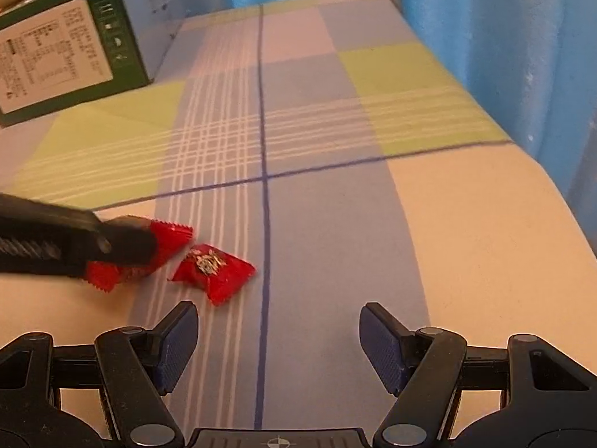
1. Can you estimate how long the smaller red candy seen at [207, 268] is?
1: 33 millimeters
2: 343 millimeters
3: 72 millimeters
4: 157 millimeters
1
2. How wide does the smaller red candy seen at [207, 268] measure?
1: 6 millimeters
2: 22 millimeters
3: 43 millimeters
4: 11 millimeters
2
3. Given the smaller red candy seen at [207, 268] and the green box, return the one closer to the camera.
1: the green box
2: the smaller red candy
2
